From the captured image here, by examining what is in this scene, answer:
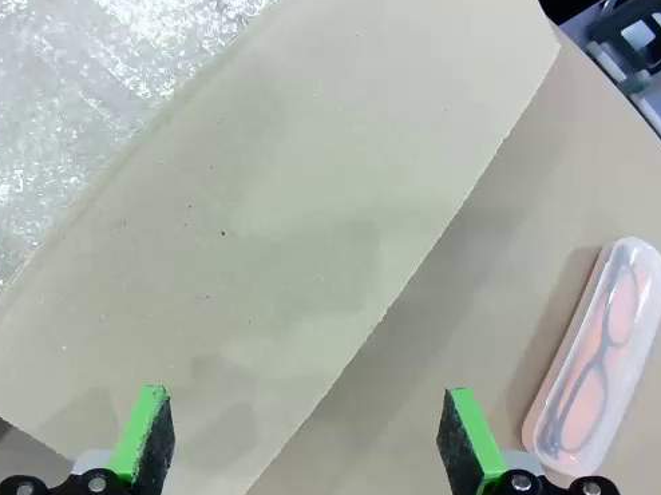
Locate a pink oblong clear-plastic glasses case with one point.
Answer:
(598,351)

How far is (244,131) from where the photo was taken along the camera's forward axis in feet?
0.517

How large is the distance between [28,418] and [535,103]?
326mm

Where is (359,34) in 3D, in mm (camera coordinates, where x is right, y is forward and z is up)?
(11, 175, 82)

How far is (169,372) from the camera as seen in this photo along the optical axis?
0.161m

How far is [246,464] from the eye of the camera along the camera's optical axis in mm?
189

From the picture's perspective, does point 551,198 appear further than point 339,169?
Yes

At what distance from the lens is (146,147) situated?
0.461ft

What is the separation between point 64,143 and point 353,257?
0.513 feet

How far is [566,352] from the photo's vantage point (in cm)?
27.7

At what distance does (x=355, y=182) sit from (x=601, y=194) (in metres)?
0.210

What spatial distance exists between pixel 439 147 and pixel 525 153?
107mm

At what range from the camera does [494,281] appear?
0.271m

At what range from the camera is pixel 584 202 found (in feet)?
0.965

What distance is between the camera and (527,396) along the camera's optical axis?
10.55 inches

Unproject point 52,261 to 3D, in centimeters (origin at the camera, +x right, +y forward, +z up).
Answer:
(-8.5, 13.1, -0.4)

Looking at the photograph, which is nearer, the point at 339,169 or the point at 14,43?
the point at 339,169

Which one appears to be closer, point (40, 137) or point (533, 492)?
point (533, 492)
